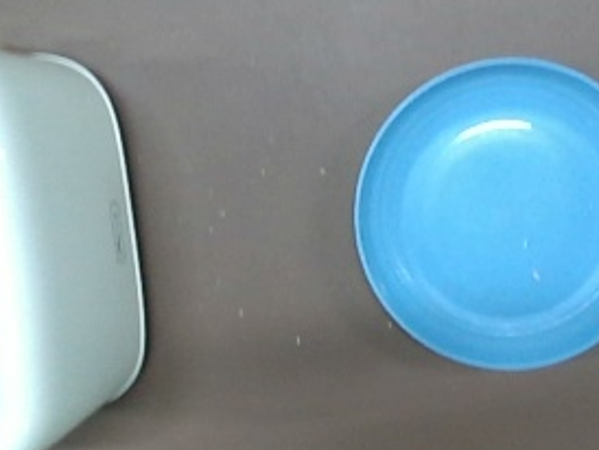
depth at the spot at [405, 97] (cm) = 54.8
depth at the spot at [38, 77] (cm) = 48.4
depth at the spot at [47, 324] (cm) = 44.1
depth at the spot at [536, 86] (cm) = 52.3
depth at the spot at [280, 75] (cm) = 55.8
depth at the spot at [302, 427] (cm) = 58.1
